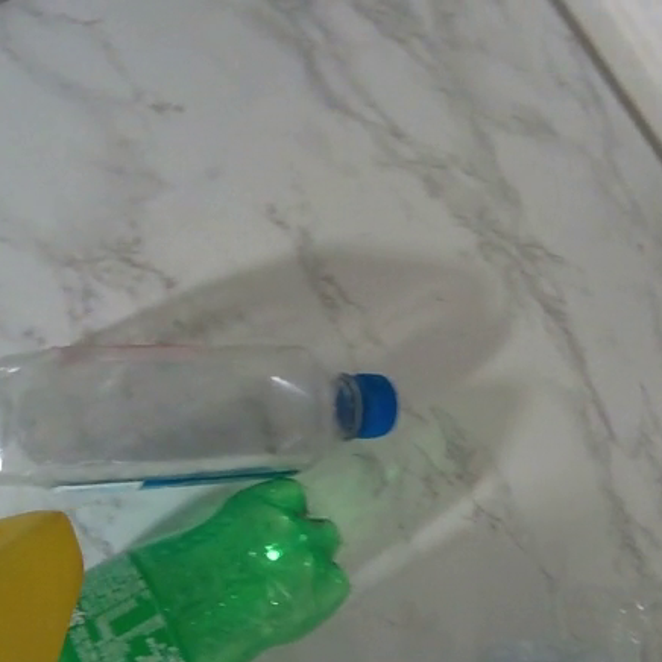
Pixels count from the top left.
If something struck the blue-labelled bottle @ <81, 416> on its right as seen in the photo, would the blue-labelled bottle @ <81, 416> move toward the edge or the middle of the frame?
the edge
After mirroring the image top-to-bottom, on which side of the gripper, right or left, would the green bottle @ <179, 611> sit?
left
